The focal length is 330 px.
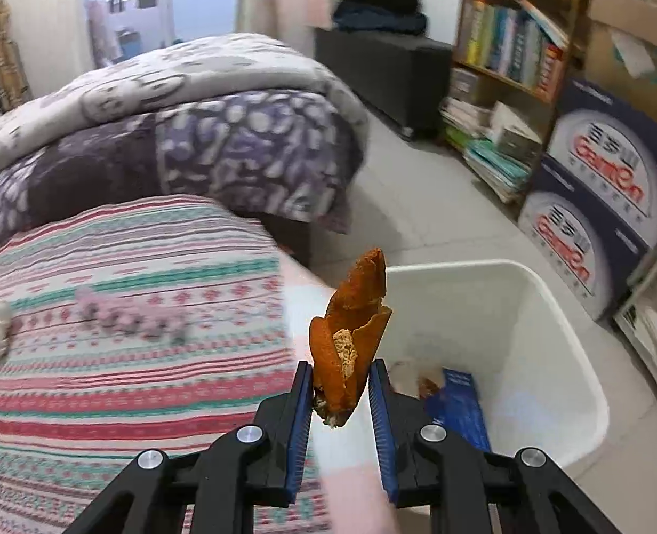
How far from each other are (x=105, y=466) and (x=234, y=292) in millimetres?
192

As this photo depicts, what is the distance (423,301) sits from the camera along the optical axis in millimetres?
340

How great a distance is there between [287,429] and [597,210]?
773mm

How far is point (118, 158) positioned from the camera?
1.311 feet

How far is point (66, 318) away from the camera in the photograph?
25.8 cm

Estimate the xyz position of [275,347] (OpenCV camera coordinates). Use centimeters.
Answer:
(-4.2, 6.3, 25.1)

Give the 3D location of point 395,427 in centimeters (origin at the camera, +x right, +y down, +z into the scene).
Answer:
(1.7, 4.2, 7.7)

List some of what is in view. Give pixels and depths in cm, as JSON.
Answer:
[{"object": "bookshelf", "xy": [507, 45], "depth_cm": 71.2}, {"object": "striped tablecloth", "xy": [81, 419], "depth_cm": 19.2}, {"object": "orange peel", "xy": [350, 333], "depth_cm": 11.4}, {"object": "purple quilt", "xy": [187, 141], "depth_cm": 42.3}, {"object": "blue carton", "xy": [459, 408], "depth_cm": 37.7}, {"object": "white trash bin", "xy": [569, 333], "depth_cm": 25.7}]

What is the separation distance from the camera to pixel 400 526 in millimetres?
161

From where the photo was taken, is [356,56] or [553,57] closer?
[553,57]

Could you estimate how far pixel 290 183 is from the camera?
1.480ft

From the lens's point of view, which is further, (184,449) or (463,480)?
(184,449)

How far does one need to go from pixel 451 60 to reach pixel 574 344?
41.97 inches

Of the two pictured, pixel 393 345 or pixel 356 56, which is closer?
pixel 393 345

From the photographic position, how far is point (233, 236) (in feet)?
1.171

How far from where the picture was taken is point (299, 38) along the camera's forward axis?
193.4cm

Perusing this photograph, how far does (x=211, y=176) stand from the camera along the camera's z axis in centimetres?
44.7

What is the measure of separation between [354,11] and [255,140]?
1.455 m
